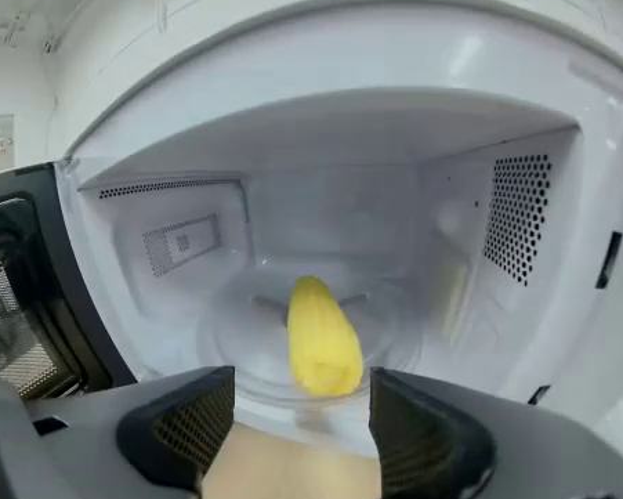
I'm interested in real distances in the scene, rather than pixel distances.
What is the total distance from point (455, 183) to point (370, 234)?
18.2 centimetres

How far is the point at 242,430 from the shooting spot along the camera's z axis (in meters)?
0.147

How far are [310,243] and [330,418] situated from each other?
27.4cm

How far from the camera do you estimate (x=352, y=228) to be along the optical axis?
337 mm

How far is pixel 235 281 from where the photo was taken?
13.04 inches

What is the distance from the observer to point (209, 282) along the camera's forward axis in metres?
0.291

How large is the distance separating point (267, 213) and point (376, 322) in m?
0.245

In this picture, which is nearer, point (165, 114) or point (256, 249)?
point (165, 114)

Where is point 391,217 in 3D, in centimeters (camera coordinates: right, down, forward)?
(12.3, -5.0, 31.3)

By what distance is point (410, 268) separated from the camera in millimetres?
320

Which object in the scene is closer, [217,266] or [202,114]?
[202,114]

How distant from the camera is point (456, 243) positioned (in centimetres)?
15.5

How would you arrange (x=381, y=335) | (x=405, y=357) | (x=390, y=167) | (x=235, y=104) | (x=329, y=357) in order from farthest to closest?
1. (x=390, y=167)
2. (x=381, y=335)
3. (x=405, y=357)
4. (x=329, y=357)
5. (x=235, y=104)

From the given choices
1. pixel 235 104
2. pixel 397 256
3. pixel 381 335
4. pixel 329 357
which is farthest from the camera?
pixel 397 256

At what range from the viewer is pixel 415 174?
0.277 metres

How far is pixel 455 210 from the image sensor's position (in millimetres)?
159

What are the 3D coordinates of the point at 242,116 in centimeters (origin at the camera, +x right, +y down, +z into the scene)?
(-2.4, -4.8, 6.6)

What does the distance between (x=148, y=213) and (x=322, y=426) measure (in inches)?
10.16

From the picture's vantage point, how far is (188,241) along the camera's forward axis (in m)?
0.256

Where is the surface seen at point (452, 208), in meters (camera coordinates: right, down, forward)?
(0.123, -0.037, 0.165)

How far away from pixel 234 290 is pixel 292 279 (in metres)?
0.094

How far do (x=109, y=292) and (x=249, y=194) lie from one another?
0.256 meters

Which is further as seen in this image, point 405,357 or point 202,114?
point 405,357
